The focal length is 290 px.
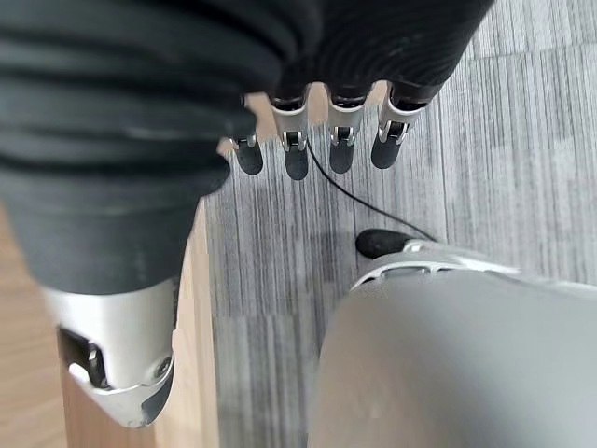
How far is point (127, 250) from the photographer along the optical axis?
0.060 meters

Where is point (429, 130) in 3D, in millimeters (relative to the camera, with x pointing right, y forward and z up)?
(288, 578, 210)

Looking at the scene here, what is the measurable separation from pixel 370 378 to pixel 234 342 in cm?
55.1

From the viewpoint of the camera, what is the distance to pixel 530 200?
0.541 metres

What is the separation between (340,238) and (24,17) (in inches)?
23.50

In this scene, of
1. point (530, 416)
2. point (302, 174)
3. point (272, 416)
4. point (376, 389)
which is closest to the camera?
point (530, 416)

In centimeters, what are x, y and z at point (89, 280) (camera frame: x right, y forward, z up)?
(-4.0, 6.1, -0.9)

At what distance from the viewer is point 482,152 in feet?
1.832

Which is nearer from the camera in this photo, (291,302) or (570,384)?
(570,384)

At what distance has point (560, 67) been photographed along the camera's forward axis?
0.532 m

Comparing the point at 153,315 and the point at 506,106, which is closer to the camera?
the point at 153,315

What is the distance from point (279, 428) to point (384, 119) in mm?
686

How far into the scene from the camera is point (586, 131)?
1.716 feet

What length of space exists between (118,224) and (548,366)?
0.609 ft

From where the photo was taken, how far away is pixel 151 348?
0.075 metres

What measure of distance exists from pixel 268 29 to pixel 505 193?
0.649 meters

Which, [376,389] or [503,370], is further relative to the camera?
[376,389]

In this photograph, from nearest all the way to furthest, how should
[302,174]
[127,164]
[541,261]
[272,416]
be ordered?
[127,164] < [302,174] < [541,261] < [272,416]

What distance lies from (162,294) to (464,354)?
0.148m

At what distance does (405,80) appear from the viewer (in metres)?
0.086

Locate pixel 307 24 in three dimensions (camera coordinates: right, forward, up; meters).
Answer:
(0.005, 0.060, 0.043)

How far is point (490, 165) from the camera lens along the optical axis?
0.556 metres

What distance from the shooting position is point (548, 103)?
1.760 ft
